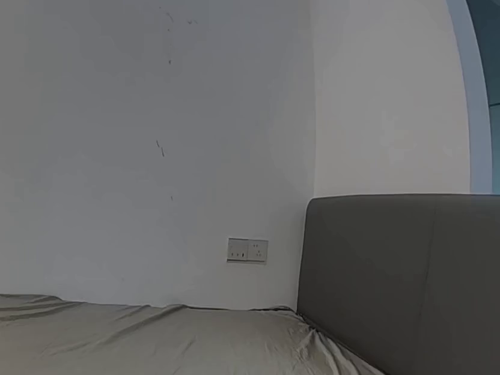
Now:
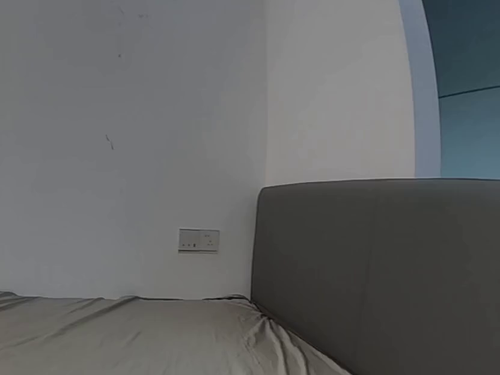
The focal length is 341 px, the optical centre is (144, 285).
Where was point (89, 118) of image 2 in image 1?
[140, 123]
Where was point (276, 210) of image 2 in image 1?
[324, 221]
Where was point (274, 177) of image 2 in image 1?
[322, 189]
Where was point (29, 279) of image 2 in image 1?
[74, 284]
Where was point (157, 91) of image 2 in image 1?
[208, 98]
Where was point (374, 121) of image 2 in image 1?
[429, 135]
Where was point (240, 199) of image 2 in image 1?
[289, 211]
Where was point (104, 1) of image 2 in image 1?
[153, 7]
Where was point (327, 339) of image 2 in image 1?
[379, 353]
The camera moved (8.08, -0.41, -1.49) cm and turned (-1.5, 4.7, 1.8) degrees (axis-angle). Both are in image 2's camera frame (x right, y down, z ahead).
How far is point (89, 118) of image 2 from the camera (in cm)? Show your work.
Same point in image 1: (140, 123)
Lens distortion: too large to triangulate
Depth ≈ 127.9 cm
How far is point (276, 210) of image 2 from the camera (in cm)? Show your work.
Same point in image 1: (324, 221)
Lens distortion: too large to triangulate
Depth ≈ 120.7 cm
